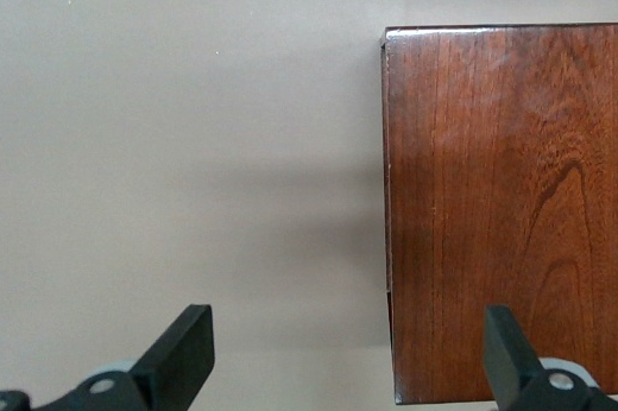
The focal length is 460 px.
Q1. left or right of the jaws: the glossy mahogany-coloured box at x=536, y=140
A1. Right, I think.

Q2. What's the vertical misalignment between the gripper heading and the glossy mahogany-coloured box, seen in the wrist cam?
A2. Looks like 1.9 inches up.

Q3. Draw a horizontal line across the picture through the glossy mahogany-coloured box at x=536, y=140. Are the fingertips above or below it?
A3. The fingertips appear below the glossy mahogany-coloured box at x=536, y=140 in the picture.

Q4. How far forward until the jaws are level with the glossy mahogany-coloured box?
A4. 8.9 inches more.

